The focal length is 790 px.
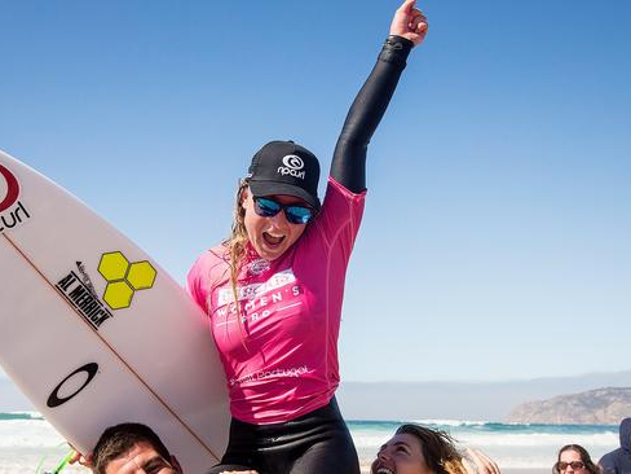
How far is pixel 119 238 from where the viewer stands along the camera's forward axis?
3.64 m

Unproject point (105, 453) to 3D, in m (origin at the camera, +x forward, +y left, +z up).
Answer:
(2.85, 0.77, -0.79)

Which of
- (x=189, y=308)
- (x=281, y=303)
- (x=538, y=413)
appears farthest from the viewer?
(x=538, y=413)

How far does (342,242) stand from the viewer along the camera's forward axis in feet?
9.35

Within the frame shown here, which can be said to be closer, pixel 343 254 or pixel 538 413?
pixel 343 254

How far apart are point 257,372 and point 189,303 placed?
0.75 meters

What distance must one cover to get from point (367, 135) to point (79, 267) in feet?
4.96

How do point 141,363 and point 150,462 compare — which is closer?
point 150,462

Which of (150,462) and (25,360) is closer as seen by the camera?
(150,462)

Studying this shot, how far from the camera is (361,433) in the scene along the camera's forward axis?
82.3 ft

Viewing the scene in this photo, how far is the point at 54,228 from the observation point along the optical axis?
11.6 ft

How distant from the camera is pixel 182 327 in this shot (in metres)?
3.36

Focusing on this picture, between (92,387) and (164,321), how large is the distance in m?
0.43

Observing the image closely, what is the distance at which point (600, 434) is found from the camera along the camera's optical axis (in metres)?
29.9

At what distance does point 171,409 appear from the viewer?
3.52m

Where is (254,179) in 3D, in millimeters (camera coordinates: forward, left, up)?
(2811, 221, 206)

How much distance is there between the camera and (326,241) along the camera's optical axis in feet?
9.24

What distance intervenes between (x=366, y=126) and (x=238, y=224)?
607mm

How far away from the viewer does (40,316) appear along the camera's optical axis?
3.43 meters

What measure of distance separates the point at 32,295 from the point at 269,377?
4.38 ft

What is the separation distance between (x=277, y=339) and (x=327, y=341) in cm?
18

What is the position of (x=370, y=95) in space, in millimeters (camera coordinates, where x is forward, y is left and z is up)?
(2889, -201, 519)

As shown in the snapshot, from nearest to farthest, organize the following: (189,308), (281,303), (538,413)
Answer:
1. (281,303)
2. (189,308)
3. (538,413)
